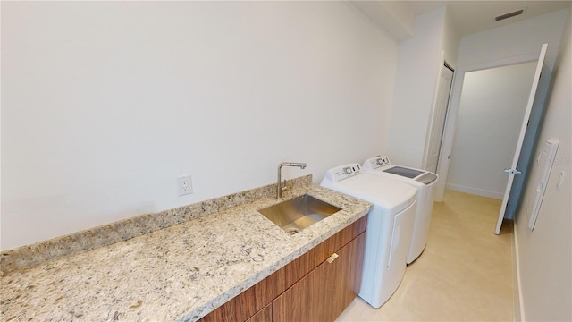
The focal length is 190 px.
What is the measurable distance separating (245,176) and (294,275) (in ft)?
2.15

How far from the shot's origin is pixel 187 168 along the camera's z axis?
1.05 metres

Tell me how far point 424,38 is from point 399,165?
1504 millimetres

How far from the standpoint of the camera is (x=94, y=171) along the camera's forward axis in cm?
82

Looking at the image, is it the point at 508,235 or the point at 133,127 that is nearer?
the point at 133,127

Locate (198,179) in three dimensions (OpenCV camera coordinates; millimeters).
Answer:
(-497, 104, 1098)

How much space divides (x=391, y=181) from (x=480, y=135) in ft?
10.5

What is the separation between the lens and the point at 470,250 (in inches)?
84.3

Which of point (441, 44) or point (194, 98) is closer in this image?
point (194, 98)

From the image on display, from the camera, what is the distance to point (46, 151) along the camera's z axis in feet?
2.38

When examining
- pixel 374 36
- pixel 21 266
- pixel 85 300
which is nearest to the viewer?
pixel 85 300

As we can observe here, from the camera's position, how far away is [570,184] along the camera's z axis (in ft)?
3.30

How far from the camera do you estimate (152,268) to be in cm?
74

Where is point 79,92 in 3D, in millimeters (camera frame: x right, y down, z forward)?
(-804, -267, 752)

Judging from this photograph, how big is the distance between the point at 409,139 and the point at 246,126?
2.24m

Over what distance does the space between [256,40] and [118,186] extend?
3.54ft

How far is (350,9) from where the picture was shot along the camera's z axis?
1.72 metres

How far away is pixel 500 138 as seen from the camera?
333 centimetres

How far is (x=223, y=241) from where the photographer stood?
911 millimetres

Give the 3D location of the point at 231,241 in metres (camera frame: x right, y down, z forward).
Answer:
(-0.25, 0.38, 0.90)

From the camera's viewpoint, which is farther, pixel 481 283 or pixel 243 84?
pixel 481 283

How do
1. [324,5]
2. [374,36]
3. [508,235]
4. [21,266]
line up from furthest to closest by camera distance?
[508,235], [374,36], [324,5], [21,266]

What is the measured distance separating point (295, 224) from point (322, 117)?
0.93 meters
